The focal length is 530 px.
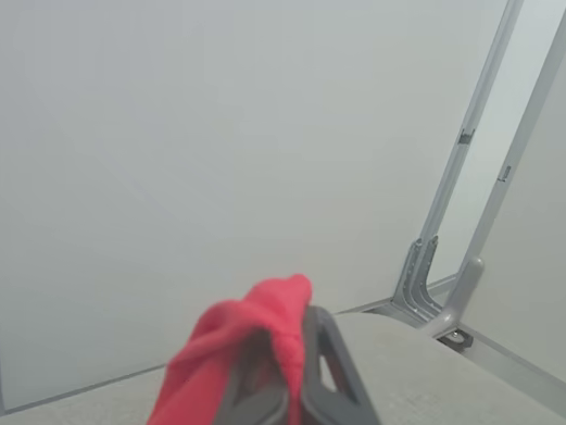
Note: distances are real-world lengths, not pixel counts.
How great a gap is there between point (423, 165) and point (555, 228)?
0.297m

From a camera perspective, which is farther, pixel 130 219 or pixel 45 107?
pixel 130 219

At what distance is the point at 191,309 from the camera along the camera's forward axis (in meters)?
0.866

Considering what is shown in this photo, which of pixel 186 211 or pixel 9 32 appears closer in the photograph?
pixel 9 32

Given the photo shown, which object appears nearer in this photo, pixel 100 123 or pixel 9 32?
pixel 9 32

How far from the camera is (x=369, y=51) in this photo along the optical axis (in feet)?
2.945

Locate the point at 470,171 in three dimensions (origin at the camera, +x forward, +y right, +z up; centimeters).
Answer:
(122.6, 42.9, 9.3)

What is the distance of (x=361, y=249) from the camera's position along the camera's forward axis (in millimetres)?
1127

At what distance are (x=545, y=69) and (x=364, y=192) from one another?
41.9 centimetres

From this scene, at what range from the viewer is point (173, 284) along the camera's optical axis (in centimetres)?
81.9

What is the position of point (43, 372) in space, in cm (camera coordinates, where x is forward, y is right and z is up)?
(72.6, -33.4, -22.2)

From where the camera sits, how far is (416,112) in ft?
3.449

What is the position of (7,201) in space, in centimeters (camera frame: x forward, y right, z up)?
(61.2, -31.0, 1.1)

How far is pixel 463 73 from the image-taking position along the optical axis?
1091 mm

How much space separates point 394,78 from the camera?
3.173 ft

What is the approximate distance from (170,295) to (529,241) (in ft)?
2.453

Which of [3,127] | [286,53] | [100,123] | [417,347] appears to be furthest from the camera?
[286,53]

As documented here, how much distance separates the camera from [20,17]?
0.555 metres

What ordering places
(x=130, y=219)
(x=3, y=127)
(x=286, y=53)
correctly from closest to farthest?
(x=3, y=127) → (x=130, y=219) → (x=286, y=53)

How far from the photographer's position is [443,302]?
1.343 meters

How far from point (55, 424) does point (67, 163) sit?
14.37 inches

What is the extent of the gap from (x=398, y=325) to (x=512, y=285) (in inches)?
26.85

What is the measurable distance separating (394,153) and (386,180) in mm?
56
